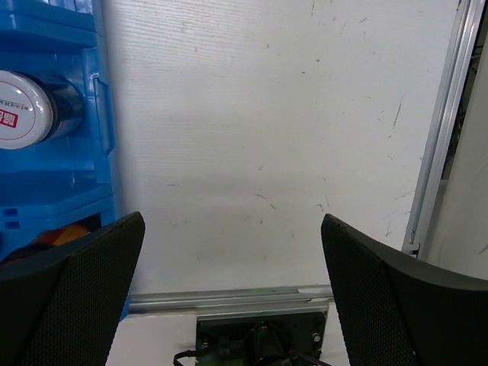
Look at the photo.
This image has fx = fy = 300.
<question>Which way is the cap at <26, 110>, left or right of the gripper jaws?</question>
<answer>left</answer>
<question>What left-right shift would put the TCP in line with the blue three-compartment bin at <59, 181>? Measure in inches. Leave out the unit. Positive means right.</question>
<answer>-7.3</answer>
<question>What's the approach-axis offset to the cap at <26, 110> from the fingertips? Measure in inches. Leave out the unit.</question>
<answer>4.3</answer>
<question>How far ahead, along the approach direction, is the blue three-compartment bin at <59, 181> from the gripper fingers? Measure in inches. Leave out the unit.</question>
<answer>4.5</answer>
